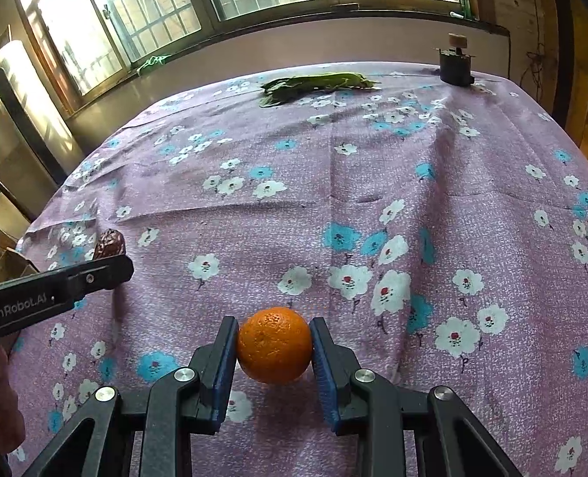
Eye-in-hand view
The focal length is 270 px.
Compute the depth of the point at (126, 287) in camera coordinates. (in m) 0.173 m.
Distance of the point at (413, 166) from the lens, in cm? 18.7 cm.
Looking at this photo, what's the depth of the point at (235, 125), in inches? 13.3 in.
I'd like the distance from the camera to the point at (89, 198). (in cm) 32.9 cm.
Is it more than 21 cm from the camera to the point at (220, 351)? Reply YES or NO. NO.
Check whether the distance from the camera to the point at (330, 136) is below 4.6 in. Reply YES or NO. NO.
